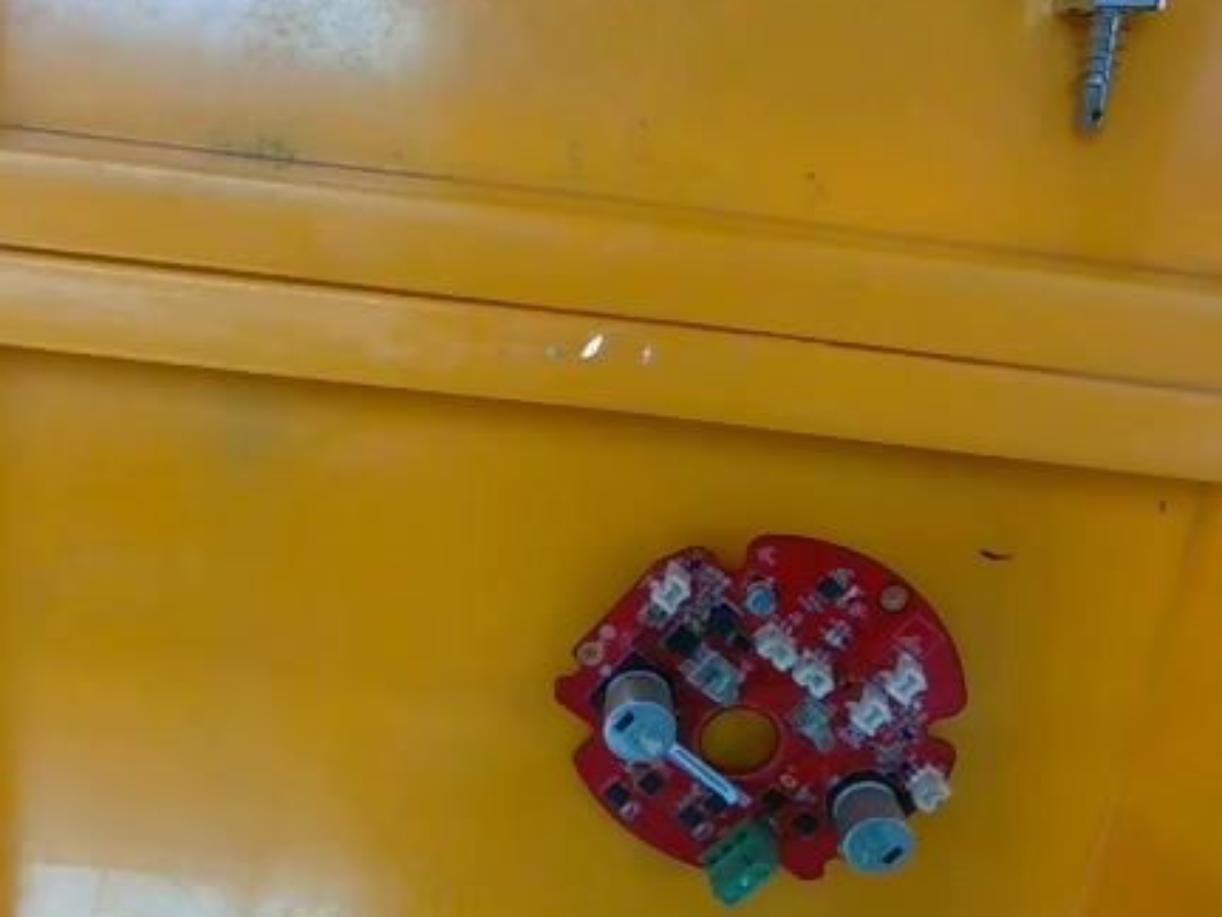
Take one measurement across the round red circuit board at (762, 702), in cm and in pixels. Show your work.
True size: about 9.0 cm
Edges: (604, 802), (925, 601)
Size in pixels = sqrt((925 - 604)^2 + (802 - 601)^2) = 379 px
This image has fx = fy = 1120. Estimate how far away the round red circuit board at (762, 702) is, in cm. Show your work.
Depth = focal length * true size / size in pixels = 1120 * 9.0 / 379 = 26.6 cm
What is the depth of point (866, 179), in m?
0.238
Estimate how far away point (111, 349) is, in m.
0.182
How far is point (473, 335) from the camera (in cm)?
18.2
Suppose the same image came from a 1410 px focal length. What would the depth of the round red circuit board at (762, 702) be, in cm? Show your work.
Depth = focal length * true size / size in pixels = 1410 * 9.0 / 379 = 33.5 cm
